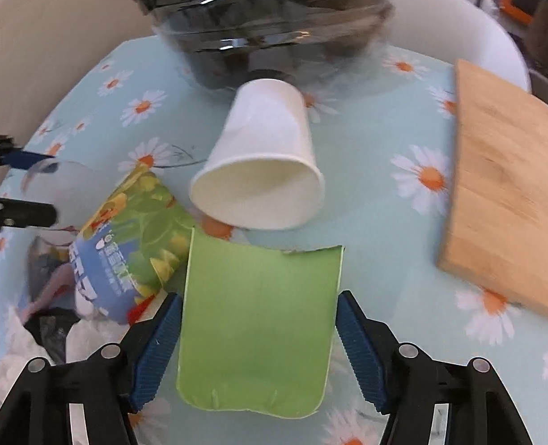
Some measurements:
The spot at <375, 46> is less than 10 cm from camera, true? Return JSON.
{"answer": false}

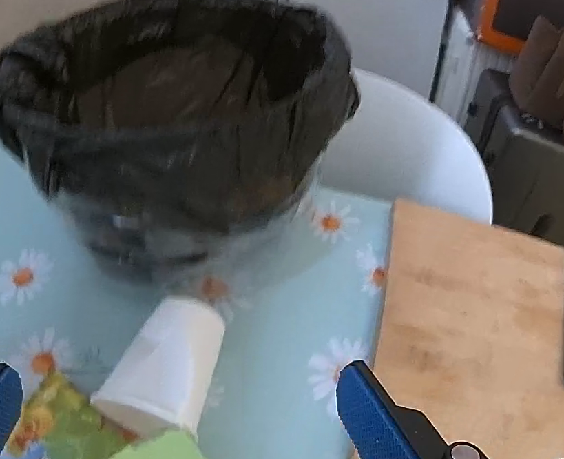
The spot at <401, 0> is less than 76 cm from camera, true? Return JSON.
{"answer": false}

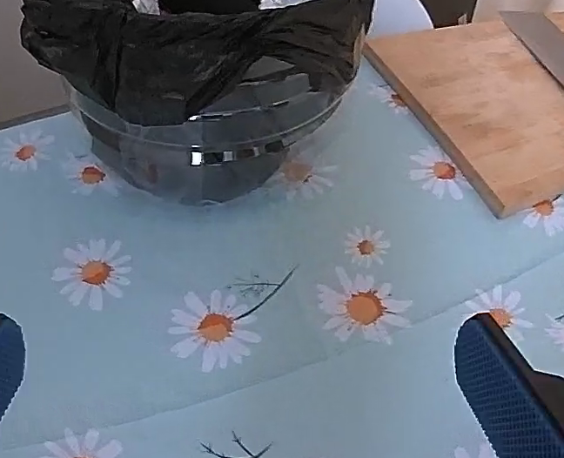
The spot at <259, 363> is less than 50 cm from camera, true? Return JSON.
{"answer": true}

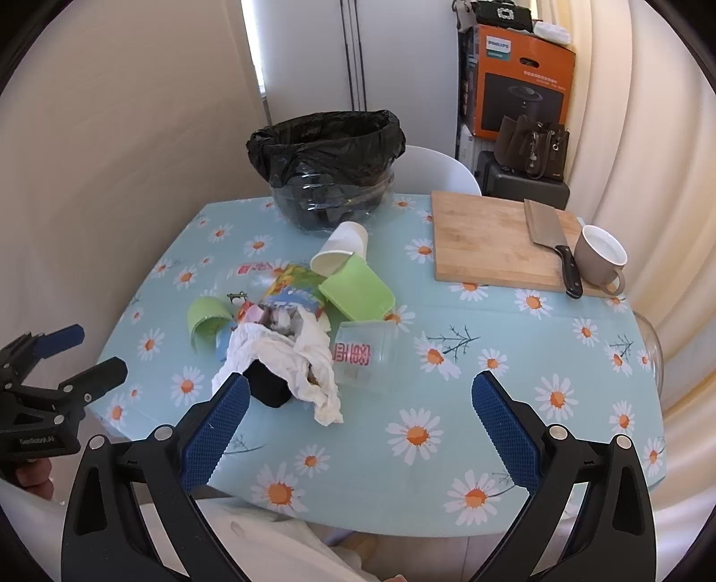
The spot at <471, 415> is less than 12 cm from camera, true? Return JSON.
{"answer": false}

